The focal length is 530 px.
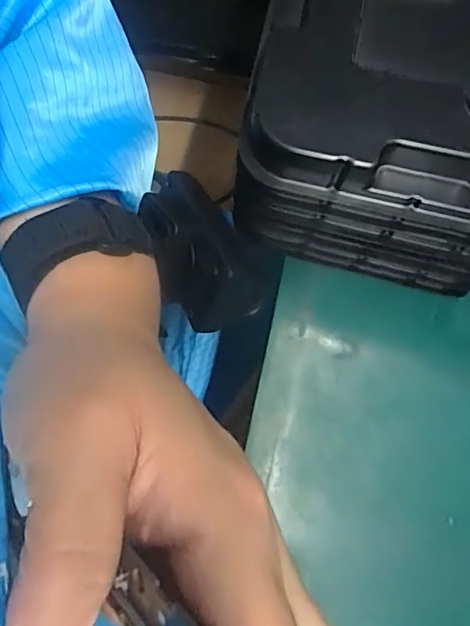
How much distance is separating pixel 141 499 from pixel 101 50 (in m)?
0.188

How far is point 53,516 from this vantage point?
0.114 m

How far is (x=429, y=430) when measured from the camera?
0.914 feet

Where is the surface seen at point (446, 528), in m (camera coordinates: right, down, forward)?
(0.094, 0.090, 0.271)

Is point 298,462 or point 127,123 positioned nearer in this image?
point 127,123

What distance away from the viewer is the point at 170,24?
596mm

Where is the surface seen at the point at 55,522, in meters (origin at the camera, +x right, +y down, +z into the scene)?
(-0.035, 0.039, 0.114)

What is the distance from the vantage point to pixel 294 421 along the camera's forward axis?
0.894ft

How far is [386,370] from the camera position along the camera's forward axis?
278 mm

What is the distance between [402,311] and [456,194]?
95 millimetres

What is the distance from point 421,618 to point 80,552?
0.203m

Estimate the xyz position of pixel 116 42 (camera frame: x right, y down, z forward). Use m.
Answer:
(-0.057, -0.130, 0.226)

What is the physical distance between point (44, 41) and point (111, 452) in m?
0.170

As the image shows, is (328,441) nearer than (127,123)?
No

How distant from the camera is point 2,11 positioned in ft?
0.630

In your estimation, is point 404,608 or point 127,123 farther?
point 404,608

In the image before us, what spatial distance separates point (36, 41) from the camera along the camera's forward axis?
0.196 metres

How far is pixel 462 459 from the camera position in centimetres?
27.7

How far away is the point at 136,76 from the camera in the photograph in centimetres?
23.6

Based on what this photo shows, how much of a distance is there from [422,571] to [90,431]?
0.204 metres

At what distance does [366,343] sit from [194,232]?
12.2 centimetres
